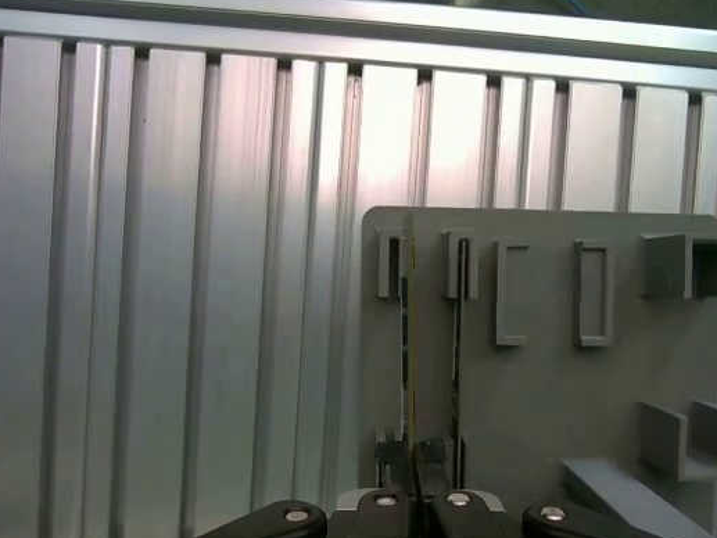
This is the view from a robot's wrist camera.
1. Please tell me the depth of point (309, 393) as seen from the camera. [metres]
0.307 metres.
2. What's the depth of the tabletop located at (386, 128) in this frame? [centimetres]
The depth is 30.8 centimetres.
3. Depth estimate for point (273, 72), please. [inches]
Its depth is about 12.2 inches.
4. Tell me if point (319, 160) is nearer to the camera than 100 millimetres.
No
